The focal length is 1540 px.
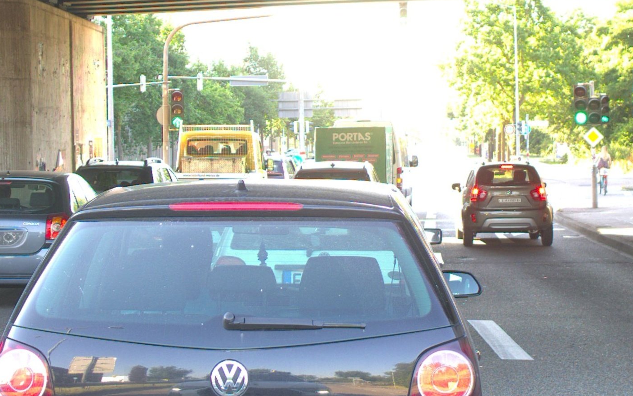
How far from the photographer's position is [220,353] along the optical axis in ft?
14.4

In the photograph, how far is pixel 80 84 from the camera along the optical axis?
111 feet

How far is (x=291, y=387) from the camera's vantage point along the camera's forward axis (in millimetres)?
4338

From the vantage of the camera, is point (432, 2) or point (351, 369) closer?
point (351, 369)

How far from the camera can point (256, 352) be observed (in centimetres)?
441

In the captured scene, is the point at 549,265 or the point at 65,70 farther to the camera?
the point at 65,70

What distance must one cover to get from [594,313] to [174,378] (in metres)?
12.3

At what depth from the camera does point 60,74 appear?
105ft

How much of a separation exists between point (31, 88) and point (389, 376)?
26.5 meters

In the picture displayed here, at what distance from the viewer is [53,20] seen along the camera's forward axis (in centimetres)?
3153

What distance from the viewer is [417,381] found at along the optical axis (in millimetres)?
4469

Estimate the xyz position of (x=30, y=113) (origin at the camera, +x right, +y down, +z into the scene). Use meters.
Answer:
(-5.63, -1.66, 30.23)

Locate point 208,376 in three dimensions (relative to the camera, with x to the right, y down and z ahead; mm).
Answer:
(-306, 503, 4378)

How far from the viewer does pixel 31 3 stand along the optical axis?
3014 centimetres

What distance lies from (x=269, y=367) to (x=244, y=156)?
104 ft

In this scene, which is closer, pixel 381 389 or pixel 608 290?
pixel 381 389

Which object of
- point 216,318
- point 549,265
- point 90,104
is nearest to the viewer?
point 216,318

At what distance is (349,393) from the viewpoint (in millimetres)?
4399

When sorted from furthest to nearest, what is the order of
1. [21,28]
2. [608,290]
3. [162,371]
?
[21,28], [608,290], [162,371]

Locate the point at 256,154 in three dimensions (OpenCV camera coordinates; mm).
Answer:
(-1401, -1023, 36071)

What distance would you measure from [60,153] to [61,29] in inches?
102

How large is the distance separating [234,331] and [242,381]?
0.14 metres

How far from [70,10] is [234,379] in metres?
29.3
